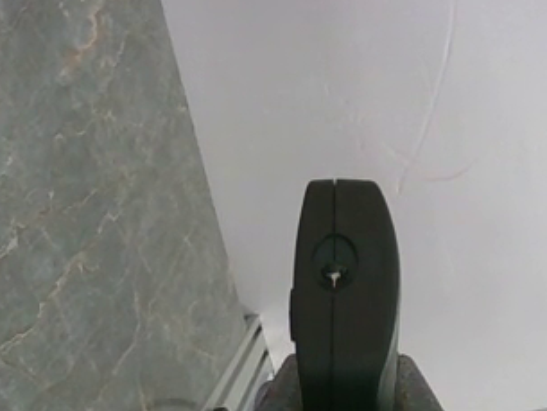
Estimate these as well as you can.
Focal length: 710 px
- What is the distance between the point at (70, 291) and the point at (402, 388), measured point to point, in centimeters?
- My estimate is 32.4 cm.
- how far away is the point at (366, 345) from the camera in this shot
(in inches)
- The camera is 3.4 in from the point at (366, 345).
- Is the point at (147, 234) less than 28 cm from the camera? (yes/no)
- no
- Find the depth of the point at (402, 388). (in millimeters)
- 119 mm, roughly.
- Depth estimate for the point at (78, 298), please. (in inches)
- 16.4 in.
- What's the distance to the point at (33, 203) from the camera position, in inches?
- It's about 15.6 in away.
